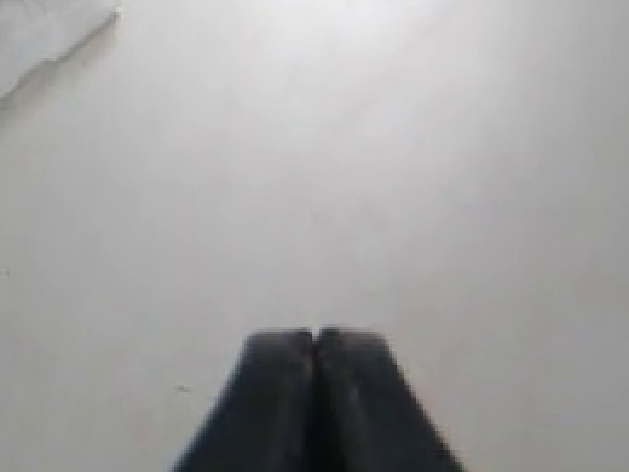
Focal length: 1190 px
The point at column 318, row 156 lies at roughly 433 mm from the camera.
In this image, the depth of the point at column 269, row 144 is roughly 432 mm.
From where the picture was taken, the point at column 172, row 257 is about 388 mm away.
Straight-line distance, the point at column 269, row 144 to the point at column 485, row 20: 134 mm.
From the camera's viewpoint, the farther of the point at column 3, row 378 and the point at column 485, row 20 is the point at column 485, row 20.
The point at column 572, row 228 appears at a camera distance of 435 mm.
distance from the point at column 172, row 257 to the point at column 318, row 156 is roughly 74 mm
